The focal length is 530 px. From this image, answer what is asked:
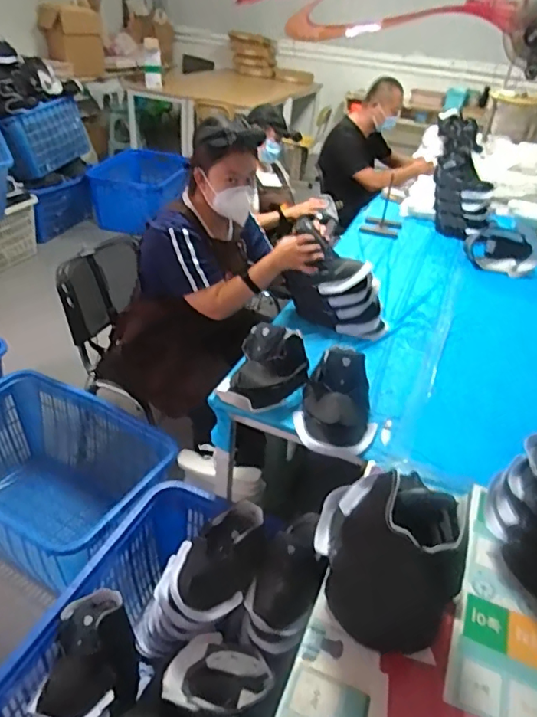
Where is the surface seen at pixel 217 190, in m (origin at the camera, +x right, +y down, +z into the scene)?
(-0.146, -0.485, 1.543)

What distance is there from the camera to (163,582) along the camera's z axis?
1.38 metres

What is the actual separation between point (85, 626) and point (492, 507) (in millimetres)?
916

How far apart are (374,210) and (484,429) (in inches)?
57.40

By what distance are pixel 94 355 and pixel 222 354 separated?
1.704 ft

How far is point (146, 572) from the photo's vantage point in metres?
1.56

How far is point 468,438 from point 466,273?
106.0 cm

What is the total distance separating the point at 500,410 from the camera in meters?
1.41

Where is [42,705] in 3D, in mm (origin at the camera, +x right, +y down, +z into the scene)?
(-476, 731, 1103)

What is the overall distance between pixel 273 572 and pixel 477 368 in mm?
836

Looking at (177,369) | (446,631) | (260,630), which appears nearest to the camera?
(446,631)

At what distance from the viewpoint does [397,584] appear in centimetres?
78.2

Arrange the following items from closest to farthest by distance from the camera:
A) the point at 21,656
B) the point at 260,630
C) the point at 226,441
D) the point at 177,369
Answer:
the point at 21,656, the point at 260,630, the point at 226,441, the point at 177,369

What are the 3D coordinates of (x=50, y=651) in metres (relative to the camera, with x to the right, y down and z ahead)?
(-0.518, 0.695, 1.245)

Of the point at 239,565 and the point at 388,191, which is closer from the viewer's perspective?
the point at 239,565

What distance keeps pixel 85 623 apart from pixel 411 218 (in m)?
2.14

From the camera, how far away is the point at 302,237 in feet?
5.03

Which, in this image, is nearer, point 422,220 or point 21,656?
point 21,656

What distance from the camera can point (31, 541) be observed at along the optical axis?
139.4cm

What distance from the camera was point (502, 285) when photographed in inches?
81.92

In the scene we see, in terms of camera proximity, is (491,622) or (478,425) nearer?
(491,622)

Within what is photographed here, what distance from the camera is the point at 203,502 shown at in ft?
5.03

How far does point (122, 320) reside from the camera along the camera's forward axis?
6.097 ft
